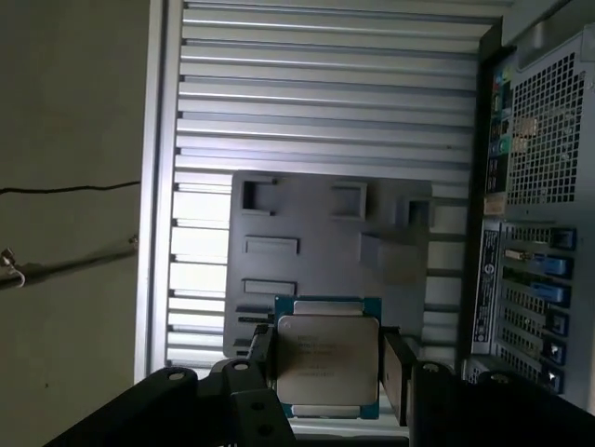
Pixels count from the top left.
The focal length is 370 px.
Is pixel (295, 33) nearer than 20 cm to the camera or not? Reply YES or NO. -> NO.
Is the cpu @ (327, 358) nearer than 30 cm to the camera or not? Reply YES or NO. -> YES.
Is pixel (289, 313) nearer than 29 cm to the camera or not? Reply YES or NO. -> YES.
Is pixel (188, 156) nearer than 60 cm to the camera or not? Reply YES or NO. -> YES.
